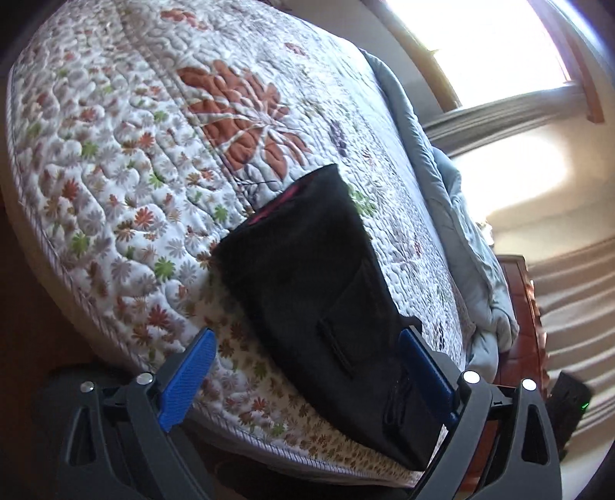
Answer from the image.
greater camera distance (the surface at (206, 431), the surface at (282, 409)) - The surface at (282, 409)
more distant of the surface at (130, 282) / the surface at (238, 196) - The surface at (238, 196)
larger camera distance the surface at (305, 129) or the surface at (198, 362) - The surface at (305, 129)
sensor-to-surface at (413, 303) distance - 45.4 cm
the surface at (130, 282) / the surface at (206, 431) distance - 12.3 cm
Euclidean distance the surface at (198, 362) to the surface at (238, 196) - 14.3 cm
